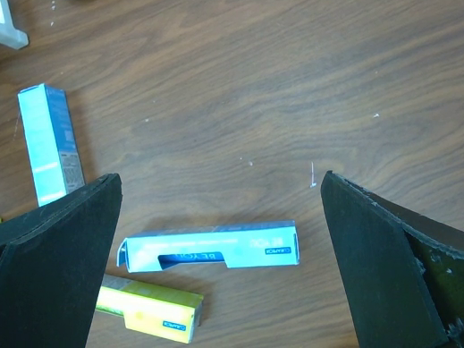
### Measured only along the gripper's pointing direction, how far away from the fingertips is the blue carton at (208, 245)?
Still 1.8 in.

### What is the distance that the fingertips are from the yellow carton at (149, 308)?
Distance is 9.1 in.

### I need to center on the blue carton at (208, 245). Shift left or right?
Left, that's it.

